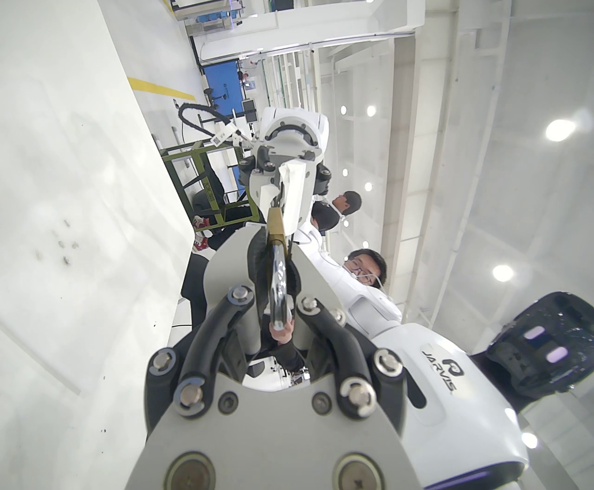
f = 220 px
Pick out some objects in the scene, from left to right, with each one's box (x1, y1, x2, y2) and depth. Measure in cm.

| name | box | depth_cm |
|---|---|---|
| green metal frame | [160, 141, 259, 230] | 154.9 |
| blue panel | [203, 61, 243, 116] | 463.6 |
| black monitor | [242, 99, 258, 123] | 390.8 |
| black monitor | [271, 0, 294, 11] | 393.1 |

